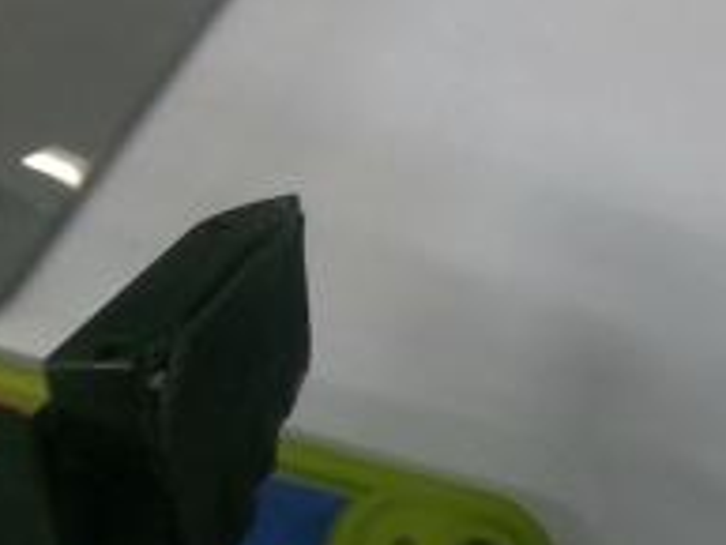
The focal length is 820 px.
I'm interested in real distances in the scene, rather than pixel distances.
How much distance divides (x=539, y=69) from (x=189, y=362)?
161 mm

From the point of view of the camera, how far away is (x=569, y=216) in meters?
0.191

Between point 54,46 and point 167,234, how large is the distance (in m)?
0.066

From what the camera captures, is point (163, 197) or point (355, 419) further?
point (163, 197)

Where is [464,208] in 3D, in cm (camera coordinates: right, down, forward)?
(2.5, -1.5, 19.5)

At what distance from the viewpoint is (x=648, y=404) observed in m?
0.170

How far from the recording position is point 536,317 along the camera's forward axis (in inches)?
7.13

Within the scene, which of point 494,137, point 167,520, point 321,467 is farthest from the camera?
point 494,137

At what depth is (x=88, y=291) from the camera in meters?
0.197

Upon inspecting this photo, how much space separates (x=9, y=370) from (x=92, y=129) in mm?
63

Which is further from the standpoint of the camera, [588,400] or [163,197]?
[163,197]

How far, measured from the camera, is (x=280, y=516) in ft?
0.524

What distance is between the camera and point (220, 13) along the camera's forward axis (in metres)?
0.227

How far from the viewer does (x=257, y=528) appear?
159mm

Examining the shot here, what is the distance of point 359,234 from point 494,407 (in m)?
0.051

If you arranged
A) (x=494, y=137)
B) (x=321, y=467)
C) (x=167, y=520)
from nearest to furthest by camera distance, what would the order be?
(x=167, y=520) < (x=321, y=467) < (x=494, y=137)

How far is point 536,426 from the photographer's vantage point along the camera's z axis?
6.74 inches

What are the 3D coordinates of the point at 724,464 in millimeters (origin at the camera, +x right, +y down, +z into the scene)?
(75, 40, 163)

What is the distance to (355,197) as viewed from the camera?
19.9cm

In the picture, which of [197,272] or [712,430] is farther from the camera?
[712,430]

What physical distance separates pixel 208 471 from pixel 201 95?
15.5 centimetres

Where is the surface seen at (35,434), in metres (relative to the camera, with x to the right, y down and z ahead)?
(-0.024, 0.012, 0.070)

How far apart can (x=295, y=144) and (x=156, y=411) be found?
14.4 cm
